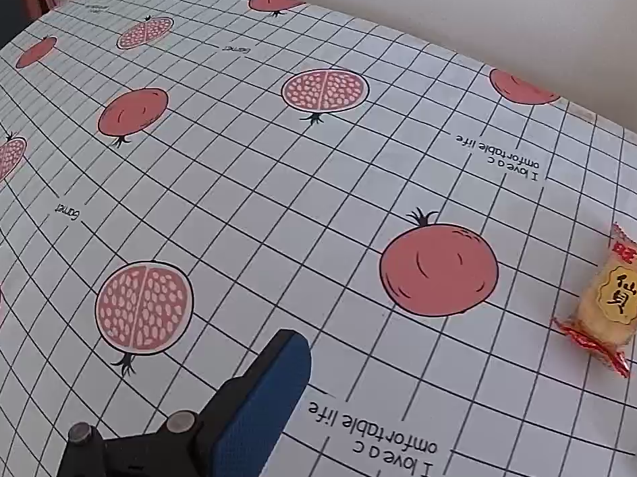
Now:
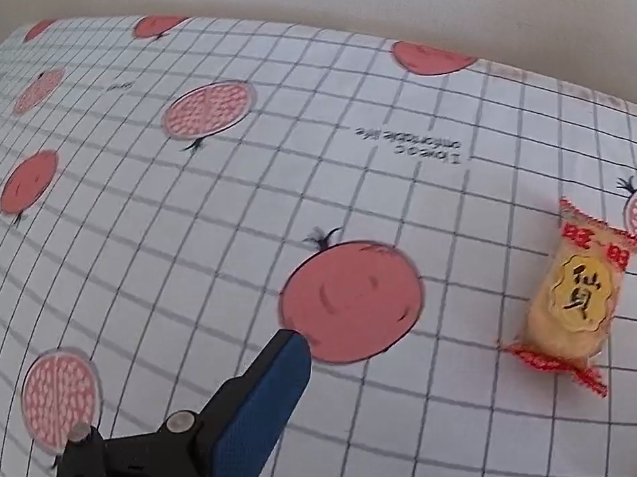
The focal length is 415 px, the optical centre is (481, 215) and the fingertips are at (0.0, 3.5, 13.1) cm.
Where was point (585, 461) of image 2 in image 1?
[602, 429]
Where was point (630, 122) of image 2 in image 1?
out of view
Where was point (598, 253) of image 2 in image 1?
out of view
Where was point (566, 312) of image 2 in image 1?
[608, 306]
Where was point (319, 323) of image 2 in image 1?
[413, 281]
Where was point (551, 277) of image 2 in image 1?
[600, 278]
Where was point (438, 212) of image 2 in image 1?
[516, 215]
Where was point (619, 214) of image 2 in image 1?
out of view
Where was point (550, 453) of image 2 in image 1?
[576, 417]
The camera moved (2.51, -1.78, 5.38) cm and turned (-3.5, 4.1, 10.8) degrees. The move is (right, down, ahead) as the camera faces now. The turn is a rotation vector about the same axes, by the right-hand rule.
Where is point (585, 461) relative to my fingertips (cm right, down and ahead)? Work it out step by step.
Same point in image 1: (602, 429)
Lens distortion: too large to triangulate
Depth by eye ≈ 16.1 cm
Right of the camera ≈ 4.7 cm
Down from the camera ≈ 11.2 cm
Offset = (right, down, depth) − fingertips = (4.7, 11.2, 16.1) − (0.0, 3.5, 13.1) = (4.7, 7.7, 3.0) cm
Between the fingers? no
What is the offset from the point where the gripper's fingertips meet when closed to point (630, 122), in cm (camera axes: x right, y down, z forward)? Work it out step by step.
Same point in image 1: out of view, so can't triangulate
Depth by eye ≈ 30.8 cm
Right of the camera ≈ 11.8 cm
Down from the camera ≈ -7.4 cm
Offset = (right, down, depth) − fingertips = (11.8, -7.4, 30.8) − (0.0, 3.5, 13.1) = (11.8, -10.9, 17.7) cm
Between the fingers? no
